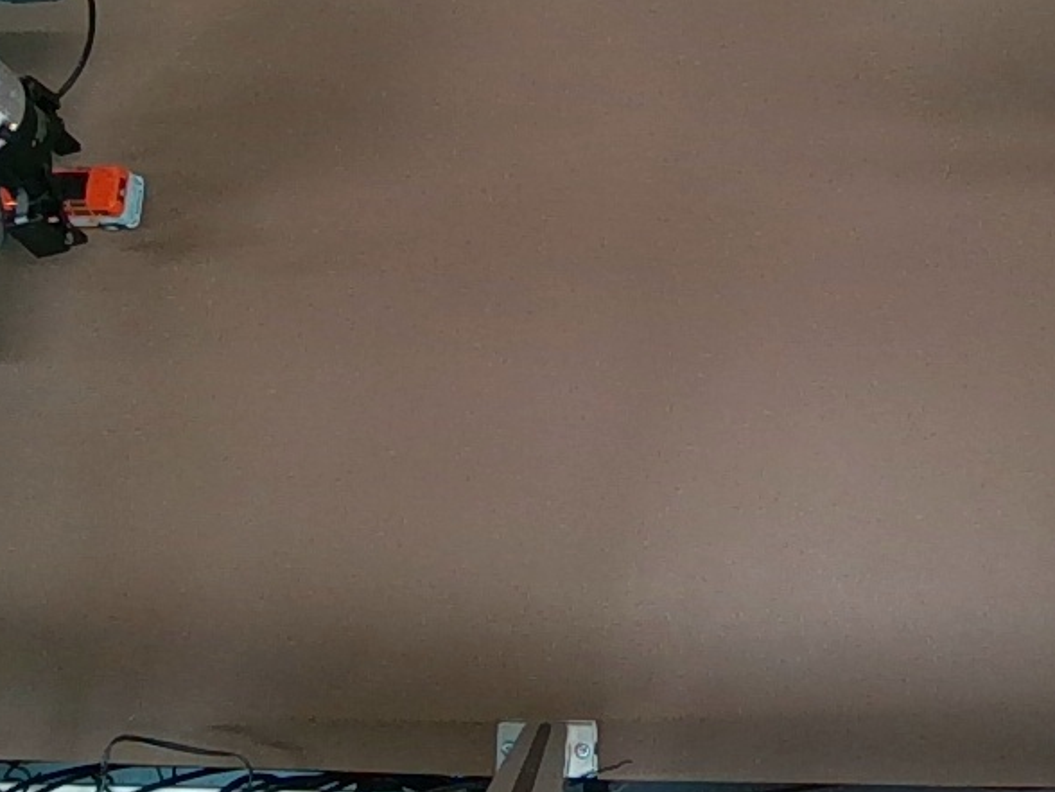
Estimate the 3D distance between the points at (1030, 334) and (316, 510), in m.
0.66
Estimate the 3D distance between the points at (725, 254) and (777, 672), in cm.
36.7
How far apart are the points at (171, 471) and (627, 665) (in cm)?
43.0
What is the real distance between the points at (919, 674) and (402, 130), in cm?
67.2
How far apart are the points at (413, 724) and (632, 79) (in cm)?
61.5
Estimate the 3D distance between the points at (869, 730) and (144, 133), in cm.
84.7
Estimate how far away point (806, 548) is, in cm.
100.9
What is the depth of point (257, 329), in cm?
107.4
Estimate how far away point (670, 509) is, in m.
1.02
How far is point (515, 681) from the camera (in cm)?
97.7
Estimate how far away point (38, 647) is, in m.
0.98
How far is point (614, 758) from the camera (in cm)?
96.1
